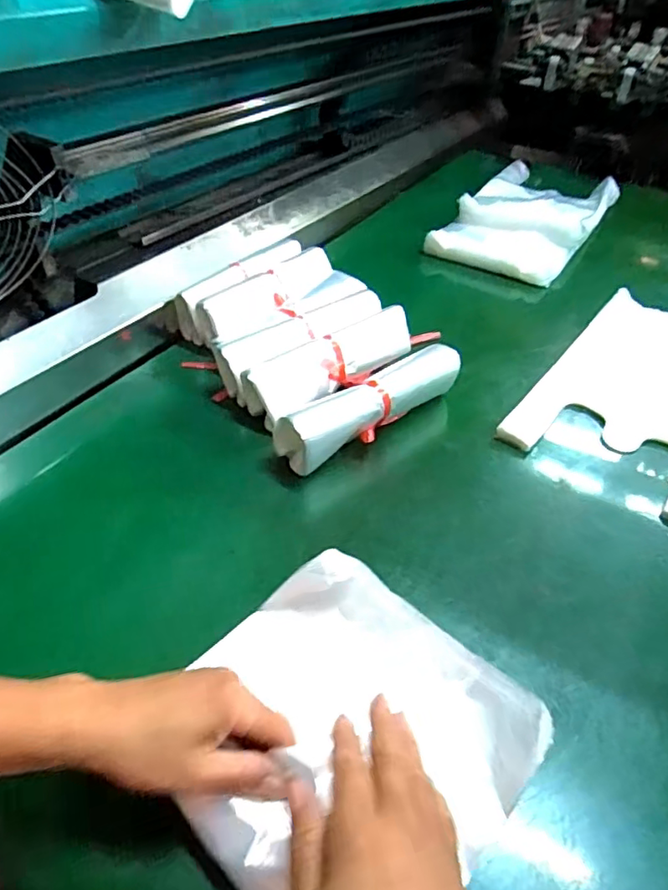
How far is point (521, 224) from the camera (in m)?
0.910
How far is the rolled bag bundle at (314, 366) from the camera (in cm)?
60.6
